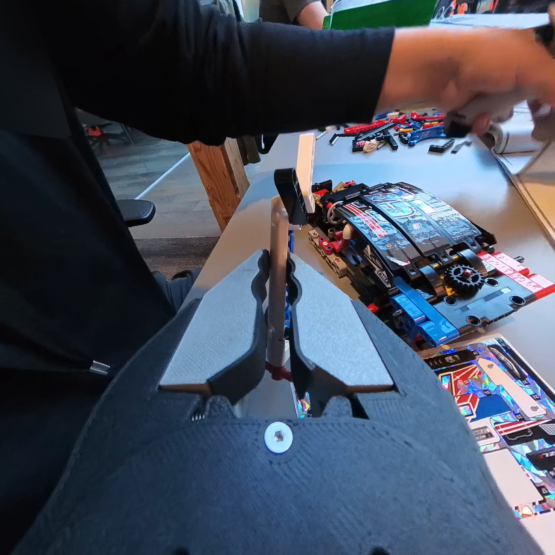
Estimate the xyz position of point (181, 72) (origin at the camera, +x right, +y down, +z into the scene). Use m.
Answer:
(-0.099, -0.213, 0.242)

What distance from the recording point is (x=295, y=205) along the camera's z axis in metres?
0.119

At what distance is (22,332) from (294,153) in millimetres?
486

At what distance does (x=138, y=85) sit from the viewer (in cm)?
24.5

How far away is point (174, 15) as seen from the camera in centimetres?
22.1

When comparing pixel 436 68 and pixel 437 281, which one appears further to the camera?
pixel 436 68

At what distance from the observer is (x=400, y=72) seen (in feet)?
0.792

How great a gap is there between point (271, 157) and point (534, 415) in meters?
0.521

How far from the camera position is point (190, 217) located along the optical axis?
1.788 meters

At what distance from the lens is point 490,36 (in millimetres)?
215

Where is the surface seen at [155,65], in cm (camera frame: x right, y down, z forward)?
(-12.3, -21.5, 23.6)

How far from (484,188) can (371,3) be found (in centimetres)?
69.9

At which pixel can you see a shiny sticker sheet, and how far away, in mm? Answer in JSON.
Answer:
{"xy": [495, 405], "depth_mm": 146}

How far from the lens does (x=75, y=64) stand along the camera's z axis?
224 mm

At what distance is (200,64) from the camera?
243 millimetres

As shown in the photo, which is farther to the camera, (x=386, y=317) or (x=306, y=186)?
(x=386, y=317)

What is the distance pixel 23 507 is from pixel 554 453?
0.326 metres

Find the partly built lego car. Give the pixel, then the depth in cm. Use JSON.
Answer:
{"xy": [420, 249], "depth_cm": 16.3}

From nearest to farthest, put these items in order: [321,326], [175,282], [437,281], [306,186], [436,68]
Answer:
[321,326], [306,186], [437,281], [436,68], [175,282]
